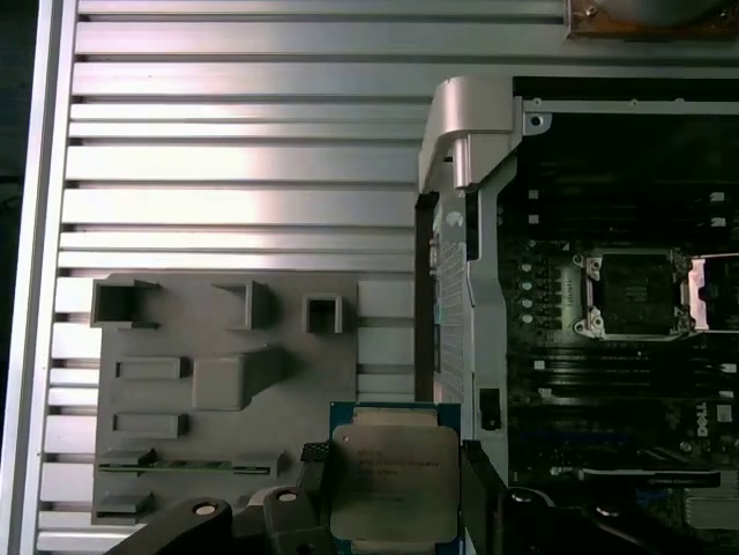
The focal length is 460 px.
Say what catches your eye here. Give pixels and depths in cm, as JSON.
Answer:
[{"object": "cpu", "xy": [393, 480], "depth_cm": 15.1}]

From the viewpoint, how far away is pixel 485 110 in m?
0.232

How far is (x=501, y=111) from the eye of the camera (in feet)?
0.761

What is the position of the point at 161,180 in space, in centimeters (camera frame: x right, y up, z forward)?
(-18.5, 9.1, 40.9)

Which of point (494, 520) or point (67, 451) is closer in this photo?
point (494, 520)

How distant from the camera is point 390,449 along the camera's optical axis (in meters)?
0.152

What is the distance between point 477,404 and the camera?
8.65 inches

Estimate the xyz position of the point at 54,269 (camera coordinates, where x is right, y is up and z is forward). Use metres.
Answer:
(-0.278, 0.011, 0.403)

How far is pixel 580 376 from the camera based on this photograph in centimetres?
36.6

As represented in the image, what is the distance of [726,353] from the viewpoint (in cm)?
36.6

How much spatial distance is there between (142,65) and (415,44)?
252mm

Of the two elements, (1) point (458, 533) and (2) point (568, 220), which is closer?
(1) point (458, 533)

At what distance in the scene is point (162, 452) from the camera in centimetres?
38.0

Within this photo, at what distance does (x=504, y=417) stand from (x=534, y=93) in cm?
16.4

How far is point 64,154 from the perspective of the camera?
41.2cm

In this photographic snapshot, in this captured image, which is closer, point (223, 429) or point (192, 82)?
point (223, 429)

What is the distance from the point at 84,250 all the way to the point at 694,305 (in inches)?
20.38

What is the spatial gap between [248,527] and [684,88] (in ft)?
0.908
